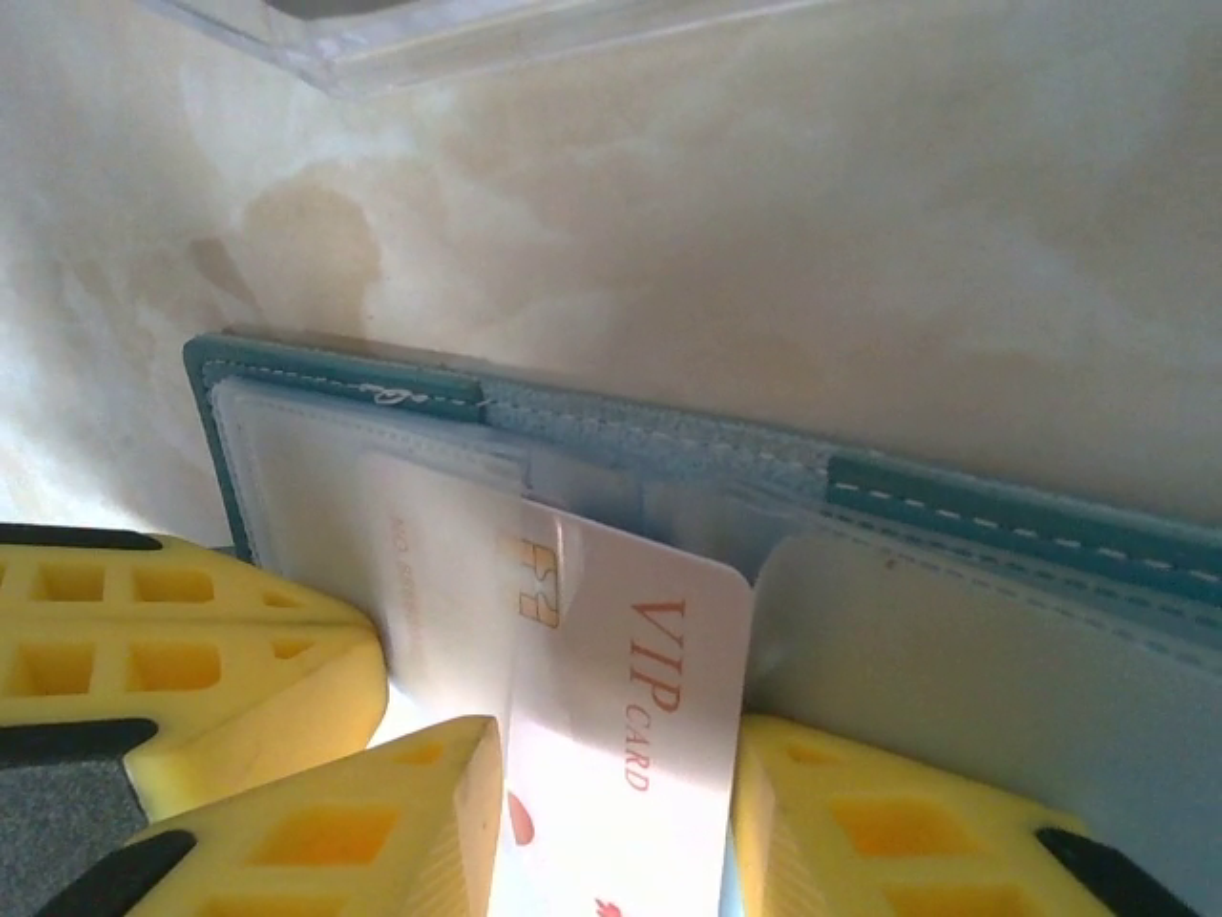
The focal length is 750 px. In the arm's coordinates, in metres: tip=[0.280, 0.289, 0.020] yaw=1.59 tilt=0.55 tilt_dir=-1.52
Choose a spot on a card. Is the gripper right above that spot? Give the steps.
Card: at (638, 650)
Going straight down, the gripper lands at: (616, 749)
Gap right in the picture ≈ 0.002 m
Gap up in the picture ≈ 0.016 m
Picture right, in the arm's axes = (cos(yaw), sin(yaw)) = (cos(1.59), sin(1.59)) = (-0.019, 1.000)
Picture up, in the arm's axes = (-sin(yaw), cos(yaw)) = (-1.000, -0.019)
Move = gap right · picture right + gap up · picture up = 0.002 · (-0.019, 1.000) + 0.016 · (-1.000, -0.019) = (-0.016, 0.002) m
New position = tip + move = (0.280, 0.289) + (-0.016, 0.002) = (0.264, 0.291) m
Distance to move = √((-0.016)² + 0.002²) = 0.016 m
Lined up (within 0.02 m)? 0.016 < 0.02, so yes
